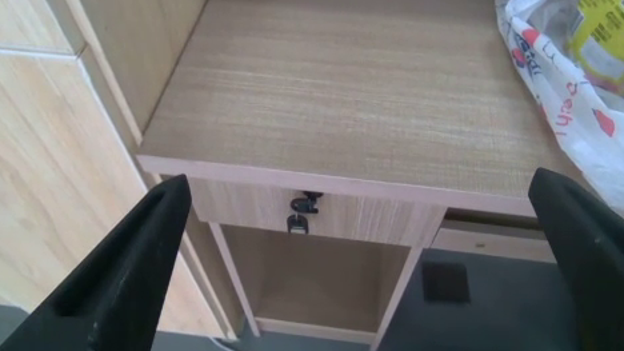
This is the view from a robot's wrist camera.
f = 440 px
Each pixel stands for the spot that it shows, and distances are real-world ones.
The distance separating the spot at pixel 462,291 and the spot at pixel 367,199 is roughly 75.1cm.
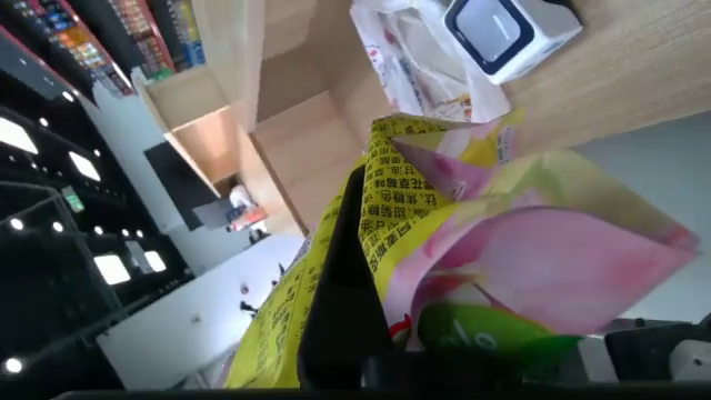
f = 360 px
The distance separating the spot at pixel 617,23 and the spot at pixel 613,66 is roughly 4.1cm.
